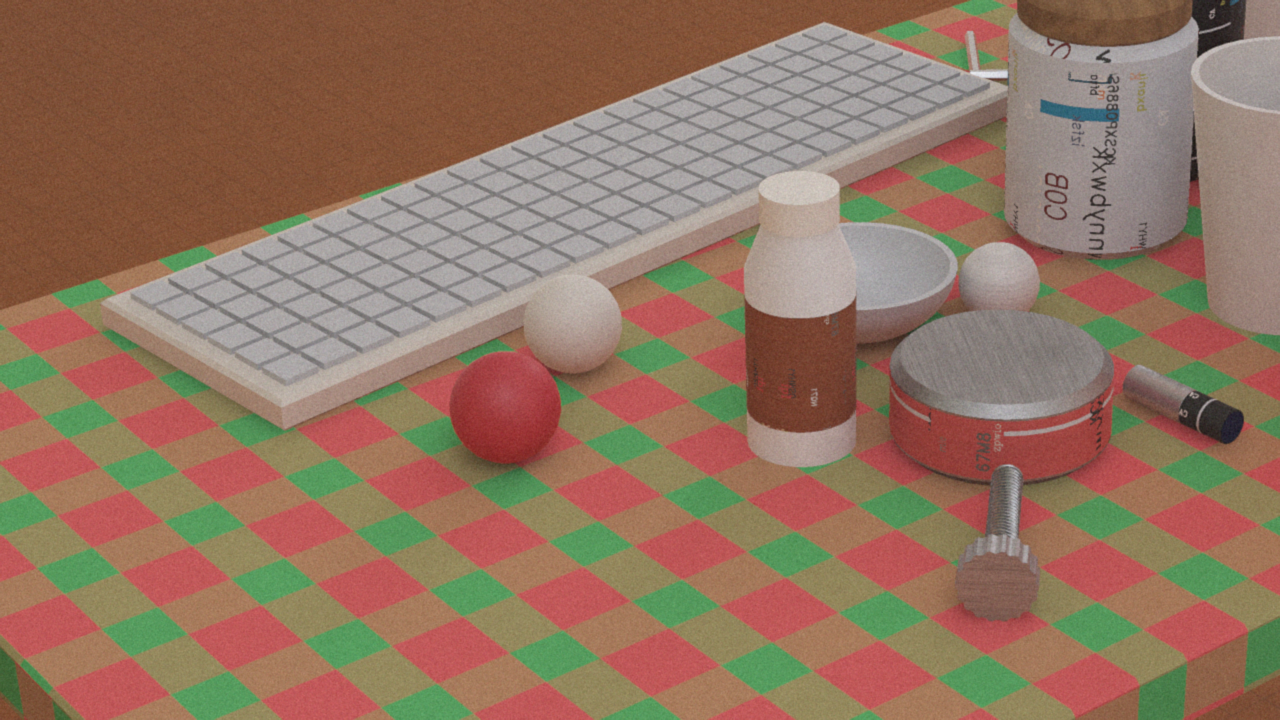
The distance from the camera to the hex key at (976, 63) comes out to 4.7 feet.
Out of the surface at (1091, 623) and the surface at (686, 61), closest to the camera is the surface at (1091, 623).
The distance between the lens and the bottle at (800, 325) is 3.5 feet.
